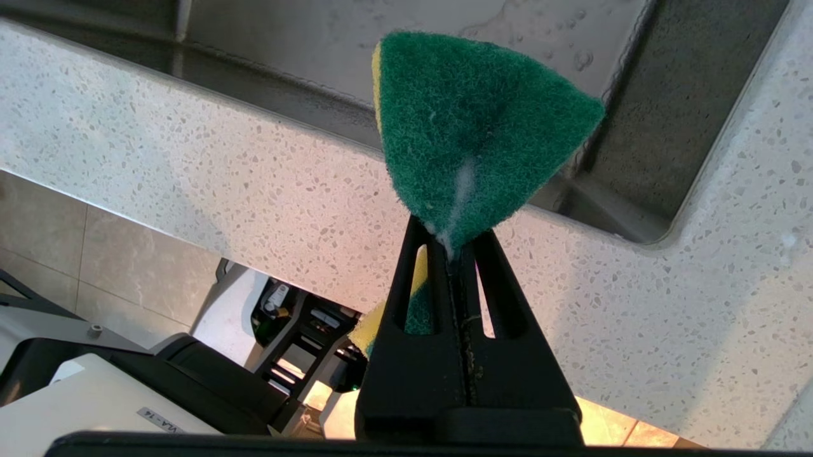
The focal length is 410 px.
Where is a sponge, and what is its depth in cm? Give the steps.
Pixel: (473, 136)
Edges: (401, 31), (535, 192)
Apparent size = sqrt((535 - 401)**2 + (192 - 31)**2) = 209 px
Actual size ~ 5.0 cm
Depth = focal length * actual size / apparent size = 410 * 5.0 / 209 = 9.8 cm
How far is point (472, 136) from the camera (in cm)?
10.1
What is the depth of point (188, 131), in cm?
26.1
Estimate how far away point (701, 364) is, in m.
0.243
